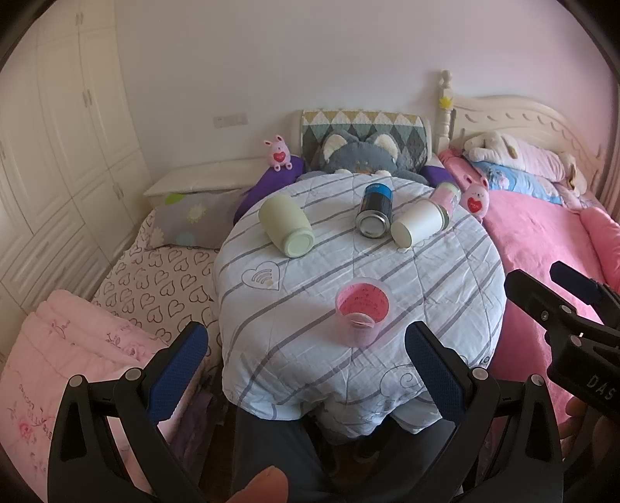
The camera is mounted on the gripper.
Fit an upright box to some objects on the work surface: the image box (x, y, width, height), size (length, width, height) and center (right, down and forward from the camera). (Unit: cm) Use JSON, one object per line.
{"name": "pink plastic cup", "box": [336, 278, 54, 69], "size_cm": [6.6, 5.8, 6.9], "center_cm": [6.2, 7.7, 27.4]}

